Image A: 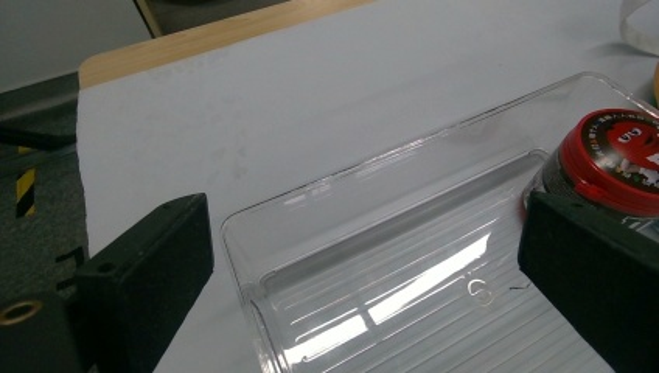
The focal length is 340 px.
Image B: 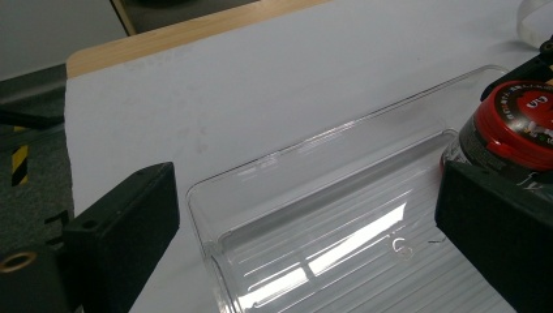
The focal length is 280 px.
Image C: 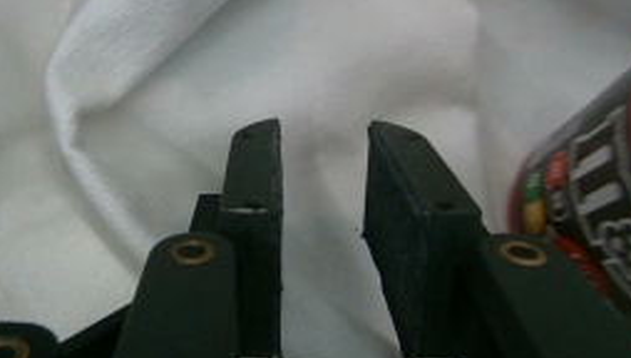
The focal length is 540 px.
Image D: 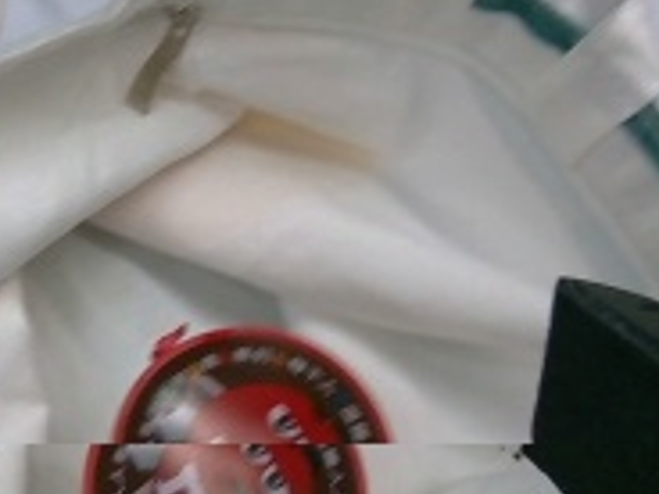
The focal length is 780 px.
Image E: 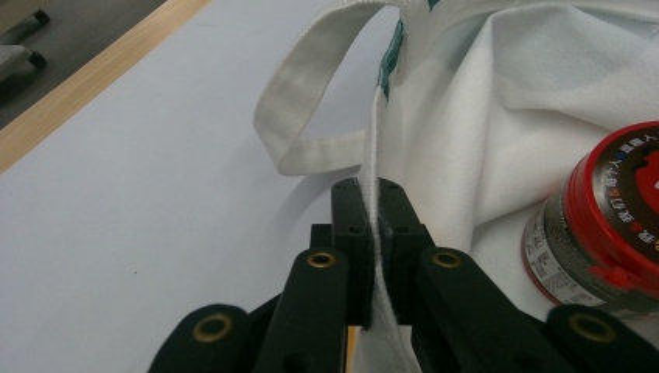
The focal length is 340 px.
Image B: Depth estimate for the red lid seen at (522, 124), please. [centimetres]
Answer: 16.8
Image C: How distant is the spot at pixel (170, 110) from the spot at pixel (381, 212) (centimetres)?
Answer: 6.4
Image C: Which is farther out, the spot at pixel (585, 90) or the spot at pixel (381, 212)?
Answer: spot at pixel (585, 90)
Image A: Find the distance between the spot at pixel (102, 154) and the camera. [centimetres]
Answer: 29.5
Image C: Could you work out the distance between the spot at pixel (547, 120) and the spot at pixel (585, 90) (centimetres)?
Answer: 1.6
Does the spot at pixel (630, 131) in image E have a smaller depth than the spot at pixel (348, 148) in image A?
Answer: Yep.
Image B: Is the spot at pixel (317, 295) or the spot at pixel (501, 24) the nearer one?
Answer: spot at pixel (317, 295)
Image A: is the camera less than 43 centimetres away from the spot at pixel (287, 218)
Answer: Yep.
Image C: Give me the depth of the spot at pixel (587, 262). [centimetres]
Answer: 12.2
